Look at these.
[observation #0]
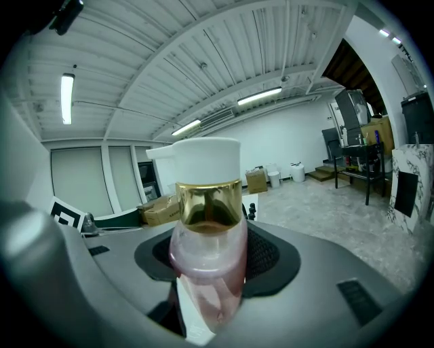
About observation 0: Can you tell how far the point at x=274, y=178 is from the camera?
9.6 feet
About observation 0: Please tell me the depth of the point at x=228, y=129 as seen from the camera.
12.4 feet
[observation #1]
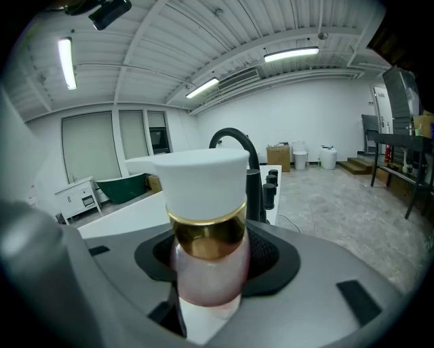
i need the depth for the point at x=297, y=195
4.0 feet
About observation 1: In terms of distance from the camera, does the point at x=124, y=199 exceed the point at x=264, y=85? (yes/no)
no
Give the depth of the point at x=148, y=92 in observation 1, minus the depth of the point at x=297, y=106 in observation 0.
-1.3 feet
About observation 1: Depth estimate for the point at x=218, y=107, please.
11.8 feet
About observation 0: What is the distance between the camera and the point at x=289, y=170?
10.3 feet
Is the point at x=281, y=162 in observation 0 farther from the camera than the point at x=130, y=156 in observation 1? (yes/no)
yes
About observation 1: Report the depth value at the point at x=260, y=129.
9.8 feet
